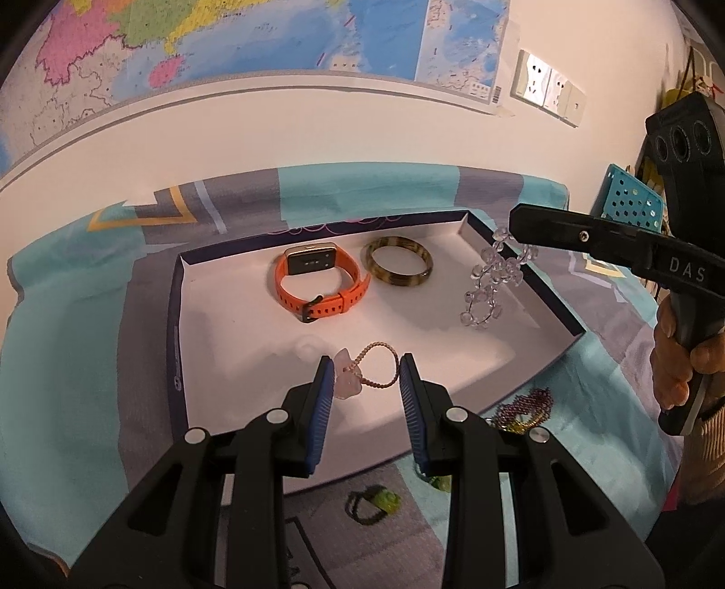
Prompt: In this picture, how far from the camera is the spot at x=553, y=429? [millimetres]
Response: 154 millimetres.

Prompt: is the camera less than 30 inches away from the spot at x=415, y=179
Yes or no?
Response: Yes.

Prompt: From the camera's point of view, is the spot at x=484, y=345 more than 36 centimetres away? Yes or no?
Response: No.

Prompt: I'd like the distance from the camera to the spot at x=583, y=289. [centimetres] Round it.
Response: 27 centimetres.

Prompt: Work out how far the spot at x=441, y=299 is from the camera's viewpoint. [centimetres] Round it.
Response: 23 centimetres.

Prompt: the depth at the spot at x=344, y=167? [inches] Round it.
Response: 12 inches.

